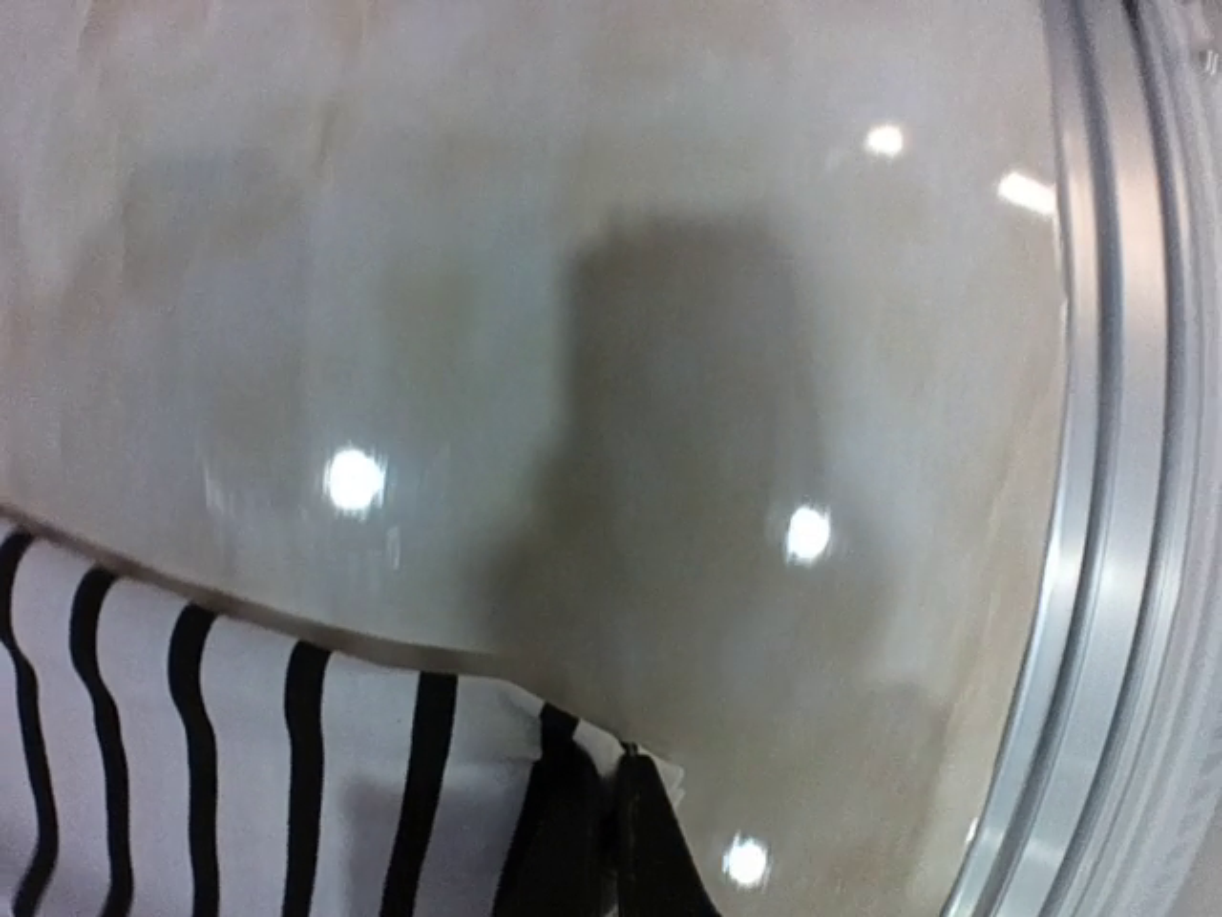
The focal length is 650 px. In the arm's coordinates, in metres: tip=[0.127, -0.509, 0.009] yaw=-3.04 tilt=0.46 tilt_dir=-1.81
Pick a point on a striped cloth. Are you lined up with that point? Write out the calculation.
Striped cloth: at (249, 765)
Spot straight below the gripper: (608, 785)
Error right in the image ≈ -0.059 m
Error up in the image ≈ 0.001 m
Image right, in the arm's axes = (cos(yaw), sin(yaw)) = (cos(-3.04), sin(-3.04)) = (-0.995, -0.101)
Image up, in the arm's axes = (-sin(yaw), cos(yaw)) = (0.101, -0.995)
Move = error right · image right + error up · image up = -0.059 · (-0.995, -0.101) + 0.001 · (0.101, -0.995) = (0.059, 0.005) m
Target = tip + move = (0.127, -0.509) + (0.059, 0.005) = (0.186, -0.504) m
Distance to move = √(0.059² + 0.005²) = 0.059 m
Lined up (within 0.02 m)? 0.059 ≥ 0.02, so no
